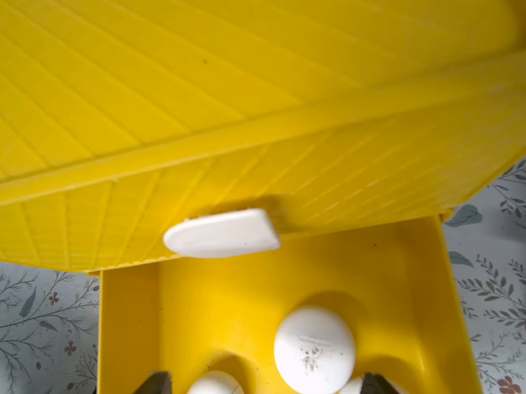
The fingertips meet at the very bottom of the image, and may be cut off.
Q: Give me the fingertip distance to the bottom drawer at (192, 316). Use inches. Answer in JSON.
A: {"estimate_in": 4.7}
